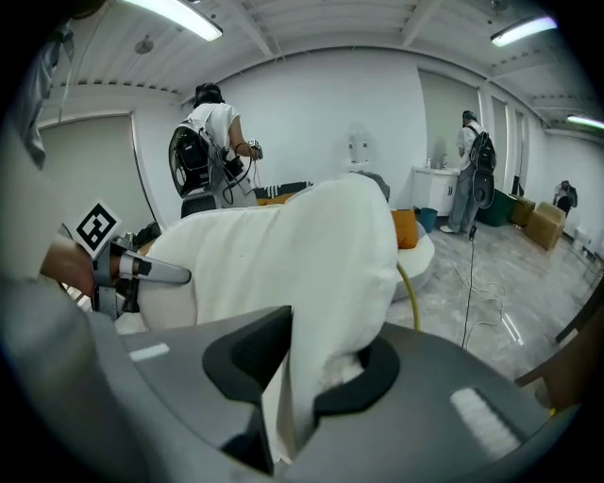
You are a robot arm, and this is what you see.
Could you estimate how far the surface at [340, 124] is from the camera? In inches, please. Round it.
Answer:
65 inches
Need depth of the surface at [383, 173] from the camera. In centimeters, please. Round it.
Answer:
186 centimeters
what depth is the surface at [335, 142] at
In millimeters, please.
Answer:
1796 millimeters
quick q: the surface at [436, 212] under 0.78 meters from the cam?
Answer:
no
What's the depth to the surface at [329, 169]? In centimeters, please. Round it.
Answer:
201 centimeters
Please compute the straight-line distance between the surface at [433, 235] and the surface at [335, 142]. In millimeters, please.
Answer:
1830 millimeters
